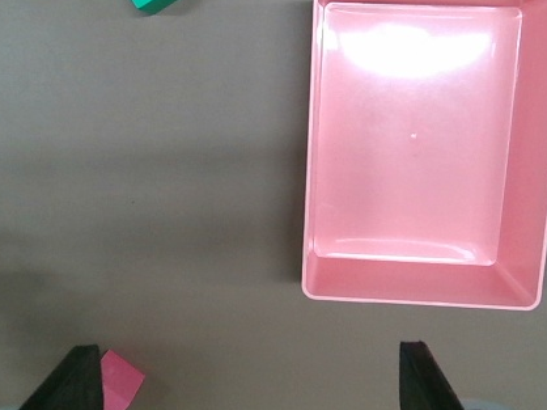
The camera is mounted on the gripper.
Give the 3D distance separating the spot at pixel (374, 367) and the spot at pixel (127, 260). Around 13.4 inches, point to point.
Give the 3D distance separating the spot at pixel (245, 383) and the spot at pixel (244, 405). Around 1.3 inches, point to point.
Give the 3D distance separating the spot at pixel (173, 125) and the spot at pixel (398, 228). Around 11.7 inches, point to point.
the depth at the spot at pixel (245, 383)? About 26.7 inches from the camera.
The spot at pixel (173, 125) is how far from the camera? 23.6 inches from the camera.
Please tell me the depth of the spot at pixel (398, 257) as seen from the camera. About 24.4 inches.
